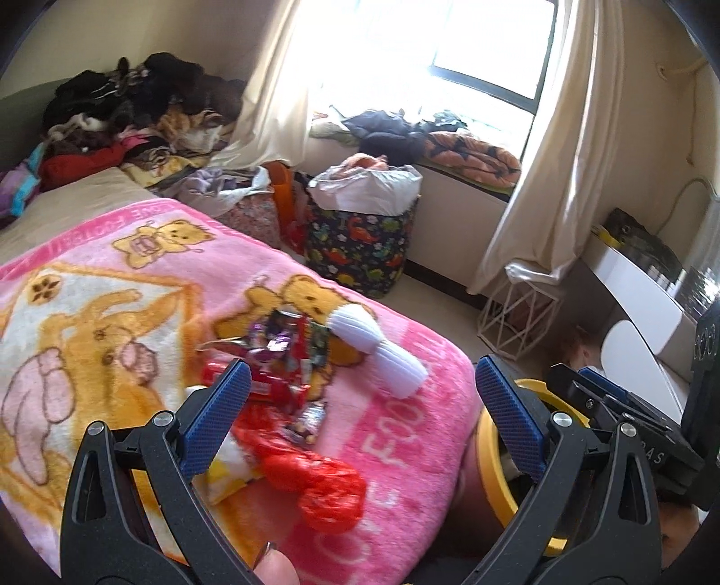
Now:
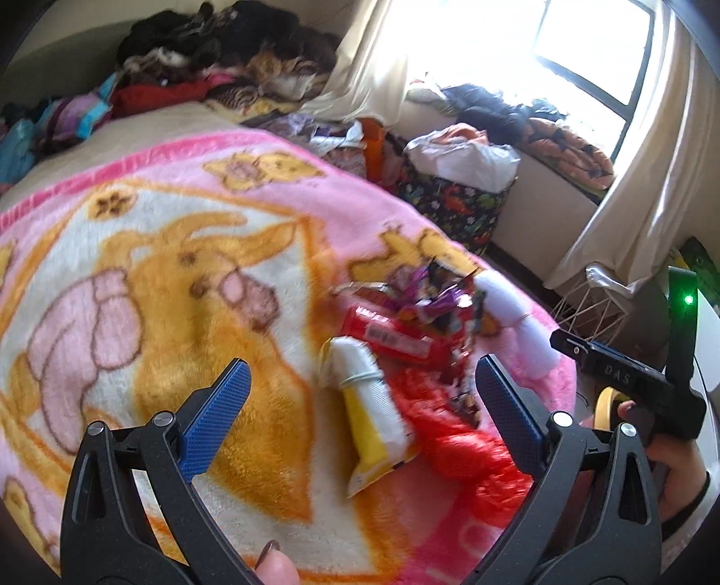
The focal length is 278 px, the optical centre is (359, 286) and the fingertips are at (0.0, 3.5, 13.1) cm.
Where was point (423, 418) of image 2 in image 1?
[257, 443]
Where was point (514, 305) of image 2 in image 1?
[367, 335]
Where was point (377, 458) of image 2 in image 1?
[219, 474]
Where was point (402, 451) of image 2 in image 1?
[245, 469]
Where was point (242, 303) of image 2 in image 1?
[135, 367]
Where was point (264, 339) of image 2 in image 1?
[148, 392]
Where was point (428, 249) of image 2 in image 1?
[291, 296]
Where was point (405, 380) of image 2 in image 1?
[250, 414]
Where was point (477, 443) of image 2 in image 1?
[299, 462]
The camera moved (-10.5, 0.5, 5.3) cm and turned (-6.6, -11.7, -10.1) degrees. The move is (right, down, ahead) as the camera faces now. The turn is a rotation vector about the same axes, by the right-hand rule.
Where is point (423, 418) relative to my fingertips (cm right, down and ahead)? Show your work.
Same point in image 1: (257, 443)
Lens distortion: too large to triangulate
Depth by eye ≈ 16.4 cm
Right of the camera ≈ 4.2 cm
Down from the camera ≈ 8.7 cm
From the fingertips = (right, down, depth) - fingertips = (4.2, 8.7, 16.4) - (0.0, 3.5, 13.1) = (4.2, 5.2, 3.3) cm
Would the fingertips close on that exact spot? no
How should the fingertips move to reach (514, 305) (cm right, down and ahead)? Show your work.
Same point in image 1: (367, 335)
Lens distortion: too large to triangulate
Depth by eye ≈ 28.6 cm
Right of the camera ≈ 17.9 cm
Down from the camera ≈ 2.2 cm
From the fingertips = (right, down, depth) - fingertips = (17.9, 2.2, 28.6) - (0.0, 3.5, 13.1) = (17.9, -1.3, 15.5) cm
Would the fingertips close on that exact spot? no
